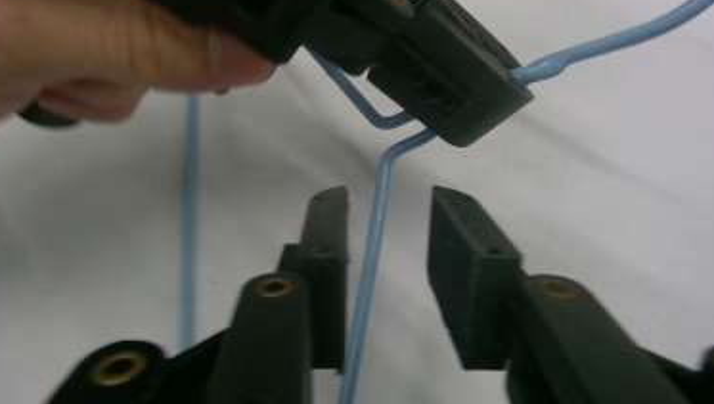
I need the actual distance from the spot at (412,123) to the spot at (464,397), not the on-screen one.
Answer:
11.2 cm or so.
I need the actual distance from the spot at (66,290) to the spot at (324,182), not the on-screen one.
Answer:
12.0 cm or so.
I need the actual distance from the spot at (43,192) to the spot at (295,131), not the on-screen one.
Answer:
12.7 cm or so.
